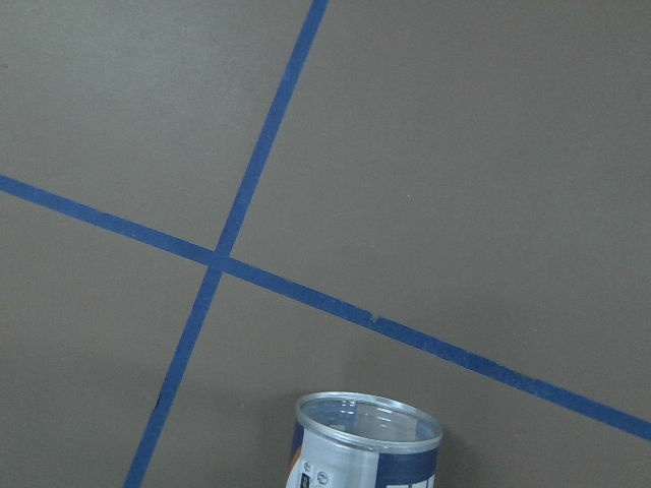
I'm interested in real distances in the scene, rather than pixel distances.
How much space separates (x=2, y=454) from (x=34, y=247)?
134mm

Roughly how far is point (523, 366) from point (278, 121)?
21.2 cm

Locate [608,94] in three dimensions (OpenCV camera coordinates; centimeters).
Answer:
(17.4, -9.3, 28.8)

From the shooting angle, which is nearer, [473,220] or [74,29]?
[473,220]

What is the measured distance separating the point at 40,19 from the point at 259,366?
0.274m

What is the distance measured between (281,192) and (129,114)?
113 millimetres

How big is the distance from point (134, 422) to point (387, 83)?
0.265 m

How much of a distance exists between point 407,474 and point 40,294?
250 mm

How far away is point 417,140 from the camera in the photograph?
29.4cm

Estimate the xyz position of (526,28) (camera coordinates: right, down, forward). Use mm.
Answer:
(126, -136, 295)

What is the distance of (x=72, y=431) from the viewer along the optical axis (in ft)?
0.975

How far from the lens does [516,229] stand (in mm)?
287

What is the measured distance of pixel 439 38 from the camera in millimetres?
298

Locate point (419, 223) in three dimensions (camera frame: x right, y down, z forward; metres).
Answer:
(0.058, -0.014, 0.291)

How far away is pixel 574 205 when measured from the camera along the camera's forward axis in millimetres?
285

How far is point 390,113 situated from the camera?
296 millimetres

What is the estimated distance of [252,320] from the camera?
0.294 metres

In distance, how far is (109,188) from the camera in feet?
1.001

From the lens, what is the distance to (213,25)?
0.308 metres
